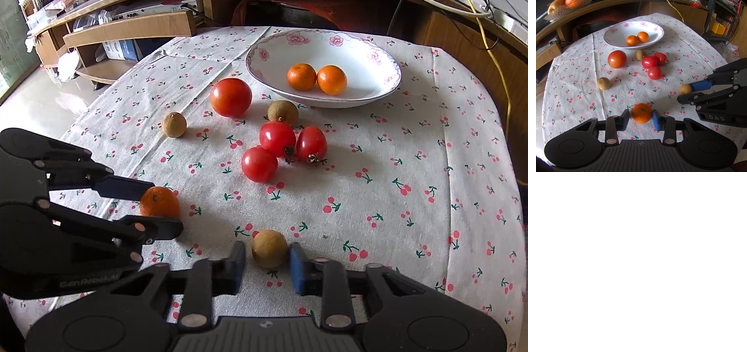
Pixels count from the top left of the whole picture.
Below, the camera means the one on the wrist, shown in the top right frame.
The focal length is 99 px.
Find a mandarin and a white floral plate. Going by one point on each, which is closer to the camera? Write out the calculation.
Mandarin: at (641, 112), depth: about 13.9 cm
White floral plate: at (659, 34), depth: about 26.3 cm
Compare the depths: 13.9 < 26.3
Answer: mandarin
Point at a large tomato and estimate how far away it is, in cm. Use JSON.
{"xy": [617, 59], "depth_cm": 19.7}
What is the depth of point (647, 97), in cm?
18.7
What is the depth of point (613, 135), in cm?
6.9
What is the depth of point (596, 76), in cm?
21.3
